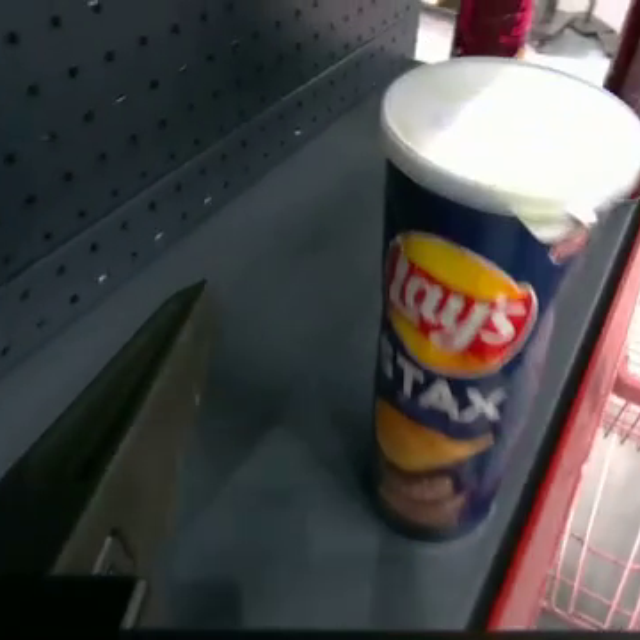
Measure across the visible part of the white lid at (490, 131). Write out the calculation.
True size ~ 6.8 cm
Opposite edges: (385, 101), (639, 174)
Size in the image = sqrt((639 - 385)**2 + (174 - 101)**2) = 264 px
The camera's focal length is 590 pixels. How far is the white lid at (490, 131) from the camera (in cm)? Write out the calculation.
Distance from the camera = focal length * true size / size in the image = 590 * 6.8 / 264 = 15.2 cm
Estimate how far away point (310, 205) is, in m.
0.48
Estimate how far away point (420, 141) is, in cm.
14.8
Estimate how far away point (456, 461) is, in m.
0.23
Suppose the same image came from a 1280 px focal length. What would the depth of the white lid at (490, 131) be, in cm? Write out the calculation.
Distance from the camera = focal length * true size / size in the image = 1280 * 6.8 / 264 = 33.0 cm
